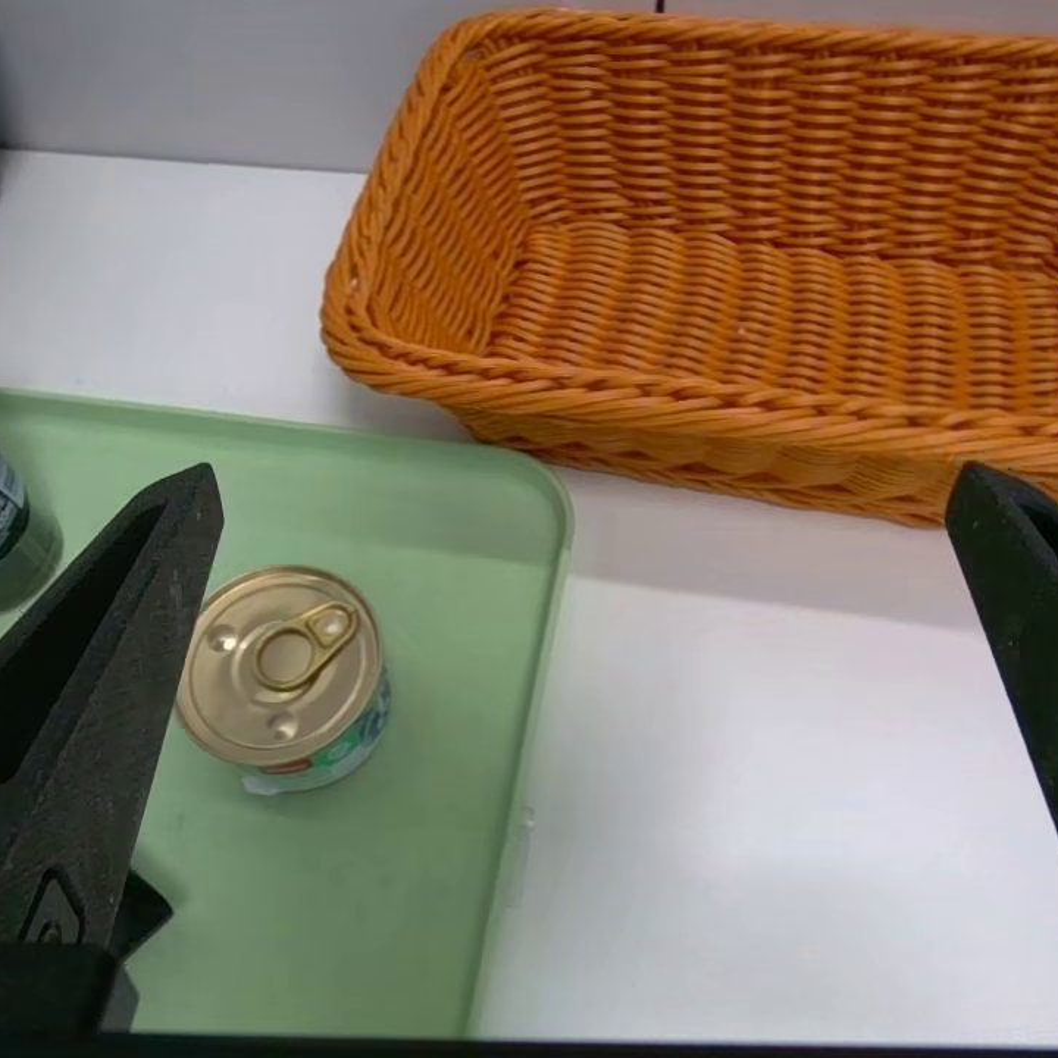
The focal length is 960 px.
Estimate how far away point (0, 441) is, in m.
0.393
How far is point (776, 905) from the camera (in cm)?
27.8
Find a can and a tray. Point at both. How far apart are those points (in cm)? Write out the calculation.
Can: pixel (285, 692), depth ~ 28.8 cm
Tray: pixel (331, 883), depth ~ 28.9 cm
Gap in the image plane ~ 6.0 cm
Depth gap = 28.9 - 28.8 = 0.1 cm
Distance = sqrt(gap in the image plane**2 + depth gap**2) = sqrt(6.0**2 + 0.1**2) = 6.0 cm
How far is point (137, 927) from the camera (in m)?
0.261
